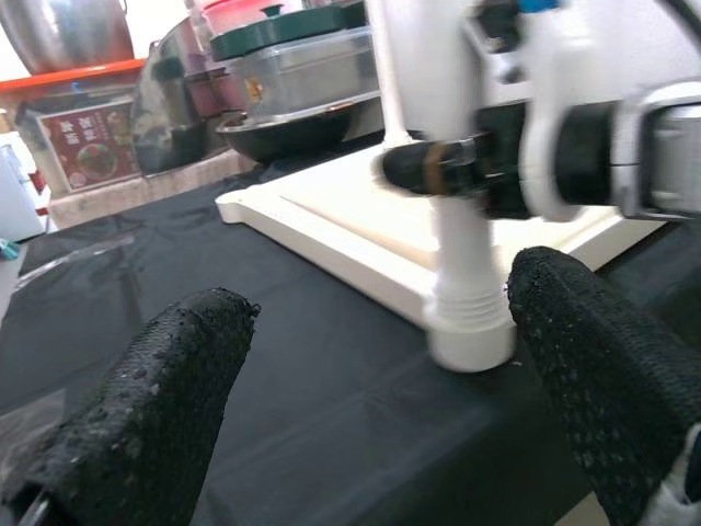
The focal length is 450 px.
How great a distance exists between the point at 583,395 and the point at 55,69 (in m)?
1.204

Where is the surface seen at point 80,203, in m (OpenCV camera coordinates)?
(-0.609, -0.122, 1.003)

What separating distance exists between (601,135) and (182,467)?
0.168 meters

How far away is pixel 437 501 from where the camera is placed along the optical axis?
8.79 inches

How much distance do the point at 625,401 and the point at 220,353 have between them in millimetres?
67

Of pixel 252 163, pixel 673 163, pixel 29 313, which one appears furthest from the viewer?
pixel 252 163

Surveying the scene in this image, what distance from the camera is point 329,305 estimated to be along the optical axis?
0.385 metres

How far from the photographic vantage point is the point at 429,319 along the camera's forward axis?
272 mm

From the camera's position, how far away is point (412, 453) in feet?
0.777

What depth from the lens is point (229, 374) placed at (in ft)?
0.293

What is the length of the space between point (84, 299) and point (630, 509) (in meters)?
0.535

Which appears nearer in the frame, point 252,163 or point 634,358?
point 634,358

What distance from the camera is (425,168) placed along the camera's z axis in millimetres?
204

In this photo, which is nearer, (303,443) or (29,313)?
(303,443)

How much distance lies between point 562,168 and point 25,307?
55.3cm

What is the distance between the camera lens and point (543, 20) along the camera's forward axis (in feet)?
0.525

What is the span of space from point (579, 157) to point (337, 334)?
22.3 cm

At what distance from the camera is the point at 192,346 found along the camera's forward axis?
0.074m

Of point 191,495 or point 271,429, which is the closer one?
point 191,495

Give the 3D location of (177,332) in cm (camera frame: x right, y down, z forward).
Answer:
(-2.9, 1.2, 7.4)

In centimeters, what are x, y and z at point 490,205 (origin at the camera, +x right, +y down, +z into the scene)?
(6.3, -2.4, 20.4)

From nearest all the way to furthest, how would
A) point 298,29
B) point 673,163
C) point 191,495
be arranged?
point 191,495, point 673,163, point 298,29

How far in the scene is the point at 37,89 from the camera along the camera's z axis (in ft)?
3.115
